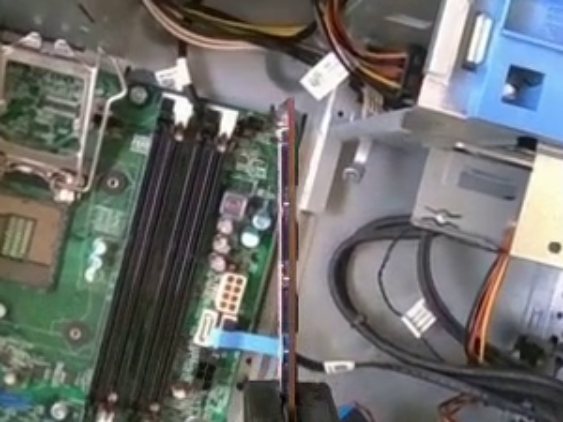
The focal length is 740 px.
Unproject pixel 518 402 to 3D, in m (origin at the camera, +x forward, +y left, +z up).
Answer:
(0.352, -0.110, -0.089)

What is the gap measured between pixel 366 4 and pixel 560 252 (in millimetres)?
124

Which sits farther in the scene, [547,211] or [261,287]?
[261,287]

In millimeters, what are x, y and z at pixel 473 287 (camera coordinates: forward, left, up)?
(382, -97, -39)

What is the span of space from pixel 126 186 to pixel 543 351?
22.3 cm

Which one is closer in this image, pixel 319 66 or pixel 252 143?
pixel 319 66

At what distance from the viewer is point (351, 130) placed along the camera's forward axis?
303mm

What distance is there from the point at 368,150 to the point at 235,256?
0.280ft

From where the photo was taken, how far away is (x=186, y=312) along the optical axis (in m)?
0.354

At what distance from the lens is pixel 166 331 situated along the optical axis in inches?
13.75

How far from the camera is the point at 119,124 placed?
1.120ft

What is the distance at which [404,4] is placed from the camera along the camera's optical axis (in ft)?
0.911

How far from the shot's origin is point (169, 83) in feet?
1.162

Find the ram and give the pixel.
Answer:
[286,231]

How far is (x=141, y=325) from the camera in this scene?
0.349 metres

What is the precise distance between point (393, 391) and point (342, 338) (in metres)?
0.038

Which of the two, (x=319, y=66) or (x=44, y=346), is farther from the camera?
(x=44, y=346)

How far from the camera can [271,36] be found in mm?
352
